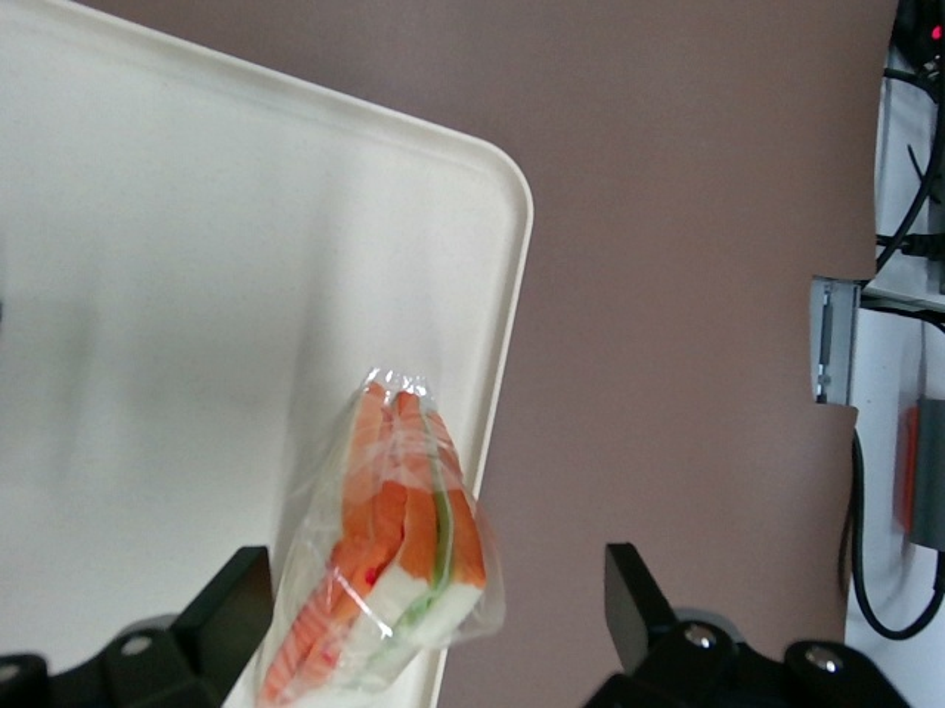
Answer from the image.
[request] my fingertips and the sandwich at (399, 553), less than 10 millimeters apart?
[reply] No.
